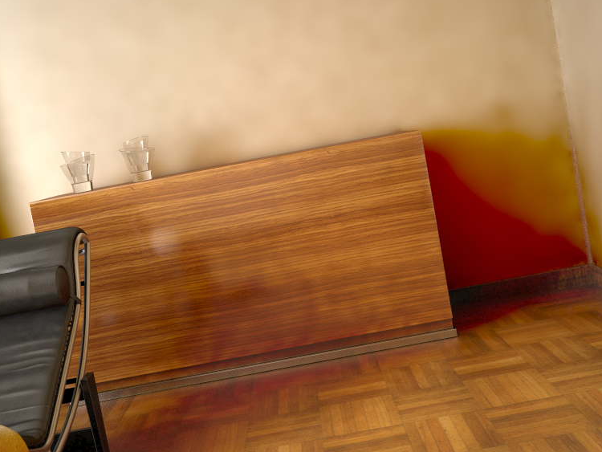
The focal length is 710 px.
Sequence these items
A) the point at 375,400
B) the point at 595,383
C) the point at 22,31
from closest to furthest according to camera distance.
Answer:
1. the point at 595,383
2. the point at 375,400
3. the point at 22,31

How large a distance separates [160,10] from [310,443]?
209 cm

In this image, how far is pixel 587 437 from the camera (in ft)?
6.63

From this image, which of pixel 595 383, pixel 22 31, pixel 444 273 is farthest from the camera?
pixel 22 31

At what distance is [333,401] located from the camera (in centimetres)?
261

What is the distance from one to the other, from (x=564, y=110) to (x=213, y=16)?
5.68 ft

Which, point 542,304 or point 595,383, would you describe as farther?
point 542,304

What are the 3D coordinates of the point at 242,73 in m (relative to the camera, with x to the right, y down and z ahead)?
(-0.28, -0.73, 3.34)

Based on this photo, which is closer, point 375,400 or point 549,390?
point 549,390

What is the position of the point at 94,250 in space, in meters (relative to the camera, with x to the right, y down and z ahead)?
(-0.87, 0.10, 2.99)

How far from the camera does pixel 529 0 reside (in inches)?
131

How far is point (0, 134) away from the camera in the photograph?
335 centimetres

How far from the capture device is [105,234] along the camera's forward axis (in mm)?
2982

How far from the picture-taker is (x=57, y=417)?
79.6 inches

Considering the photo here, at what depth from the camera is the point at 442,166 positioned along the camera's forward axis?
3411 millimetres

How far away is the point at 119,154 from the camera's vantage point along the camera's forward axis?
3.38 metres

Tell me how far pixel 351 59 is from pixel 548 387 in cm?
173

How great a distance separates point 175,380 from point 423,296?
112 centimetres

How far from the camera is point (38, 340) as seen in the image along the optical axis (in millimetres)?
2211

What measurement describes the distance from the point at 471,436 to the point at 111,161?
210cm

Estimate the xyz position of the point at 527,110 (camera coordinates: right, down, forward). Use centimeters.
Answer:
(108, -55, 339)

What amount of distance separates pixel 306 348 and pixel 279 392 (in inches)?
12.8

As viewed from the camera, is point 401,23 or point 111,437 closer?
point 111,437
